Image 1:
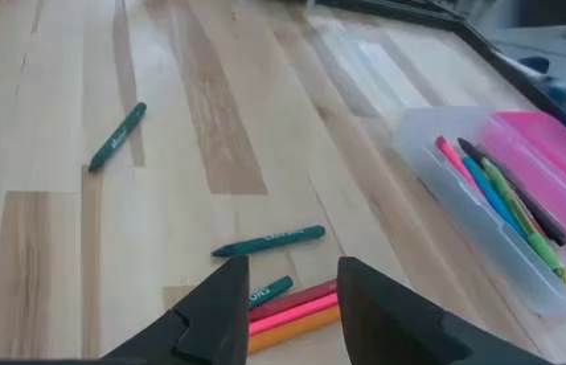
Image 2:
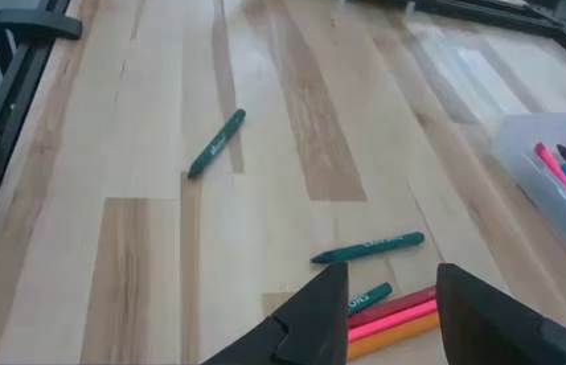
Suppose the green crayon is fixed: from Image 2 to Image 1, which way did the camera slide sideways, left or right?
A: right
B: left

A

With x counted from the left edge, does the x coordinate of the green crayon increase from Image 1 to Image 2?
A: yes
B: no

A

